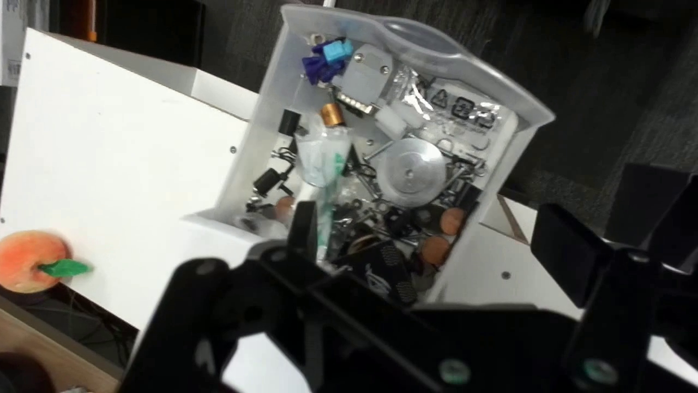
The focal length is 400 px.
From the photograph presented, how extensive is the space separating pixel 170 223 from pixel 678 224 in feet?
3.069

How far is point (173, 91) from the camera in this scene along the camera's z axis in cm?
45.7

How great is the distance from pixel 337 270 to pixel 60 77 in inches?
18.81

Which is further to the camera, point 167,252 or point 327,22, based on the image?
point 167,252

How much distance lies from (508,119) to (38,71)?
0.574 meters

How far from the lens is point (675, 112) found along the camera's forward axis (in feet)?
3.215

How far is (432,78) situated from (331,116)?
6.5 centimetres

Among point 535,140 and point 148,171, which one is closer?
point 148,171

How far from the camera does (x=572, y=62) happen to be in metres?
1.024

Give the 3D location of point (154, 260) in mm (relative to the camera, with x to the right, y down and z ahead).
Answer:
(-236, 75, 484)

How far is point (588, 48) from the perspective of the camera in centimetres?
101.1

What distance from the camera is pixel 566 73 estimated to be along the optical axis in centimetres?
103.1

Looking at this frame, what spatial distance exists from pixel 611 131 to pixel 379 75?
1017mm

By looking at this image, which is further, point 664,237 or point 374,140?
point 664,237

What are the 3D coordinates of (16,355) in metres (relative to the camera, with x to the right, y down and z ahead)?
(-0.512, 0.240, 0.614)

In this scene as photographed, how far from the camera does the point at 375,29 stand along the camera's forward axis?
221 millimetres

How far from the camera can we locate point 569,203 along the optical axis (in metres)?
1.073

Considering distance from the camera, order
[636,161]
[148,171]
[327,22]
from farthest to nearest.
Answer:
[636,161], [148,171], [327,22]

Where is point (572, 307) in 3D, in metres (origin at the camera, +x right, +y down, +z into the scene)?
(0.197, 0.097, 0.354)

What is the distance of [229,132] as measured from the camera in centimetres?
43.9

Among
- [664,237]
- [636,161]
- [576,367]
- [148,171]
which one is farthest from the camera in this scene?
[636,161]

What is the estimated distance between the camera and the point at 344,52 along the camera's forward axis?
0.244 metres

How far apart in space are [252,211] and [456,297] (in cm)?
21.9
